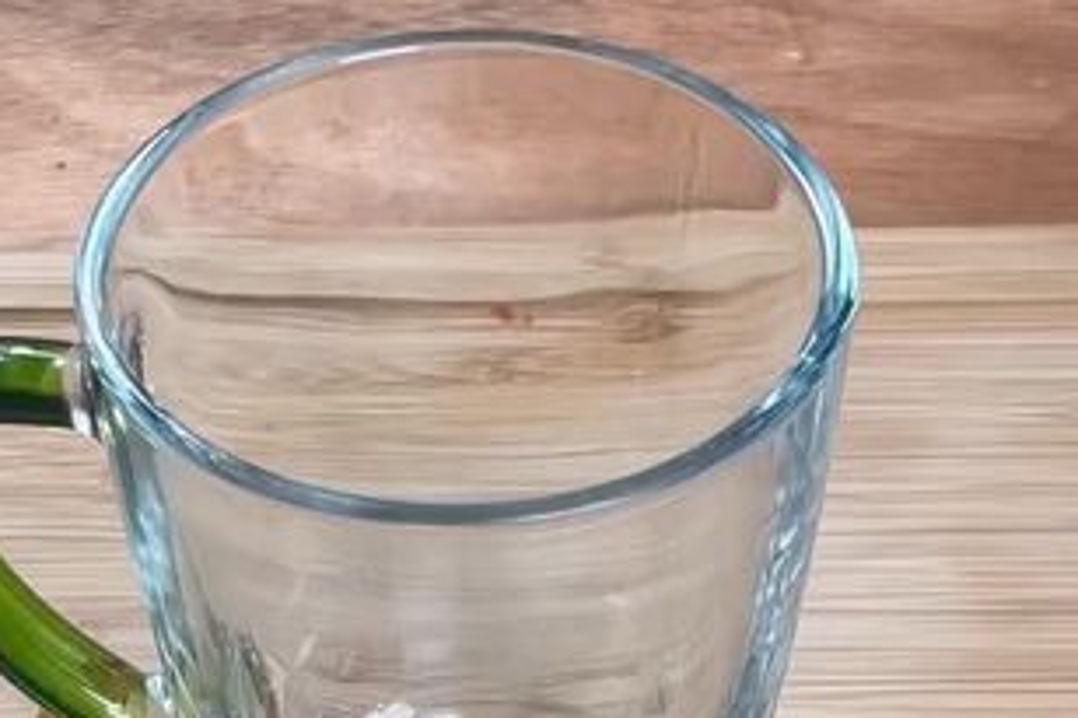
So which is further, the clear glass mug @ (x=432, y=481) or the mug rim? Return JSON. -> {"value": "clear glass mug"}
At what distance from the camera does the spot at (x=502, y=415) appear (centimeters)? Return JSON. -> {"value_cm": 57.0}
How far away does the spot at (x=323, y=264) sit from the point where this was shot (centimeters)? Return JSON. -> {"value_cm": 57.5}
